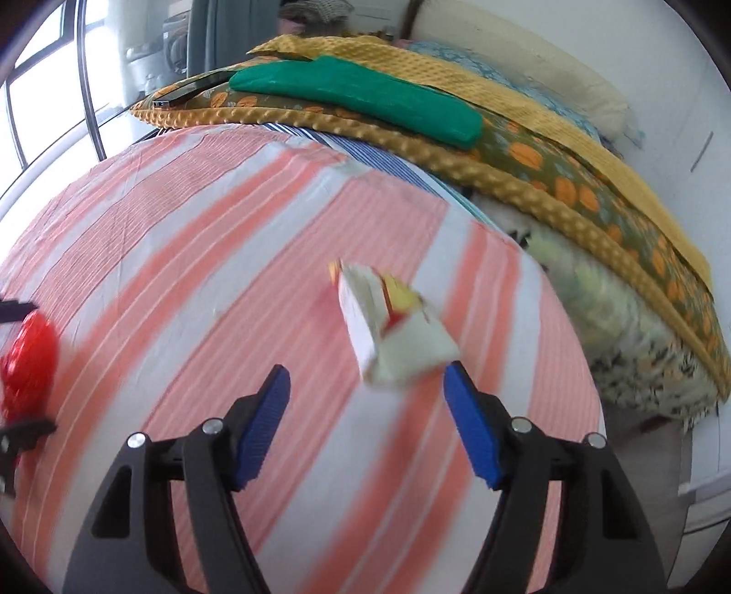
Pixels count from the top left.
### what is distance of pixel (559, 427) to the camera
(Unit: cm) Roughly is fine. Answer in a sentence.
The distance from the camera to pixel (559, 427) is 15 cm.

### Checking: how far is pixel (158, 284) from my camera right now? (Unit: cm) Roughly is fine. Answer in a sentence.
Pixel (158, 284) lies at roughly 15 cm from the camera.

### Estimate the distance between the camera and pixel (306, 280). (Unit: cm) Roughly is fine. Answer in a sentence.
The camera sees pixel (306, 280) at a depth of 17 cm.

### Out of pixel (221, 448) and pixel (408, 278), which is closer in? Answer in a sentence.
Between pixel (408, 278) and pixel (221, 448), the nearer to the camera turns out to be pixel (221, 448).

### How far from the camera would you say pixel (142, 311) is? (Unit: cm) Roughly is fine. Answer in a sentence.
The camera depth at pixel (142, 311) is 14 cm.

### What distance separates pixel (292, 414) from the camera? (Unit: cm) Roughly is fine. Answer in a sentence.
Looking through the camera, pixel (292, 414) is about 13 cm away.

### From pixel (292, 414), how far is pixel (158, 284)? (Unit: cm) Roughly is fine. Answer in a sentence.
As the crow flies, pixel (292, 414) to pixel (158, 284) is 12 cm.

